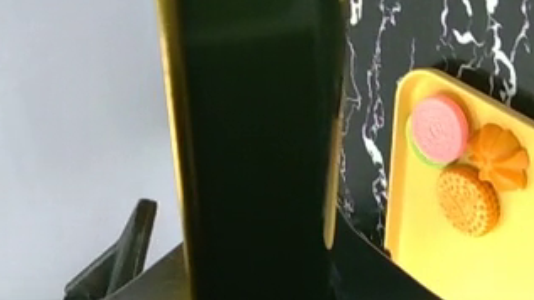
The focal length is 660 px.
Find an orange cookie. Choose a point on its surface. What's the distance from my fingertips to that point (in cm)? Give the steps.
Where the fingertips would meet: pixel (276, 184), depth: about 14.9 cm
Orange cookie: pixel (467, 199), depth: about 43.6 cm
Ahead = object depth - fingertip depth = 43.6 - 14.9 = 28.7 cm
Right of the fingertips: about 12.3 cm
Down from the fingertips: about 4.8 cm
Straight-line distance = sqrt(ahead^2 + right^2 + down^2) = sqrt(28.7^2 + 12.3^2 + 4.8^2) = 31.6 cm
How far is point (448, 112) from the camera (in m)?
0.424
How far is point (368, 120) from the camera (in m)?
0.530
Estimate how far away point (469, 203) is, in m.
0.435
